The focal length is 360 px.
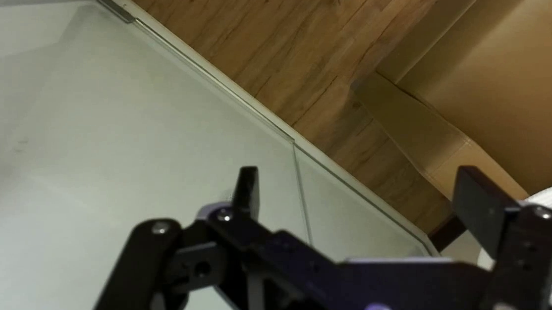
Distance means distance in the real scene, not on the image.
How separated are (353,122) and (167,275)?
47.50 inches

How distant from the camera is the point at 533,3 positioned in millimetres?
752

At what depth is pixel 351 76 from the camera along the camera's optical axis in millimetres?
1198

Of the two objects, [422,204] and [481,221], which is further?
[422,204]

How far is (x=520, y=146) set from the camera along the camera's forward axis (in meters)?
0.88

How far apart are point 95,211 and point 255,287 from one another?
325mm

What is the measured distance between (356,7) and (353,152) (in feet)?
1.60

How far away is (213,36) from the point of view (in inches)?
45.44

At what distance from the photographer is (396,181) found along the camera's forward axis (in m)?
1.34

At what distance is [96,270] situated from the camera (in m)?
0.32

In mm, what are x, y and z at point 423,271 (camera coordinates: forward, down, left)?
(94, 30, -39)

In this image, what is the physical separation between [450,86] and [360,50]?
1.354ft

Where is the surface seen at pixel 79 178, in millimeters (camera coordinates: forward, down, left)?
(390, 24, 205)

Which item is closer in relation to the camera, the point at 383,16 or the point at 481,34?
the point at 481,34

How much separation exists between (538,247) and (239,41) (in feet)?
3.77

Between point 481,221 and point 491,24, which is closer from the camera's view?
point 481,221

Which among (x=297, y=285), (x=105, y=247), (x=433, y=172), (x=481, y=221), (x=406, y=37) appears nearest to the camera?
(x=297, y=285)

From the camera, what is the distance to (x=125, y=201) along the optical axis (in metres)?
0.41

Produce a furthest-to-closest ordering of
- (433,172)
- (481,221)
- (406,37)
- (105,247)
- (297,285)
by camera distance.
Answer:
(406,37) → (433,172) → (105,247) → (481,221) → (297,285)

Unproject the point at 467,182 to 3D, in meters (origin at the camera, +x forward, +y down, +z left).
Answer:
(0.150, 0.012, -0.081)

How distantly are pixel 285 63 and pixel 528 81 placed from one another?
0.68 m

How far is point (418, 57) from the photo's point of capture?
3.123 ft

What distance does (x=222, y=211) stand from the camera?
120 millimetres
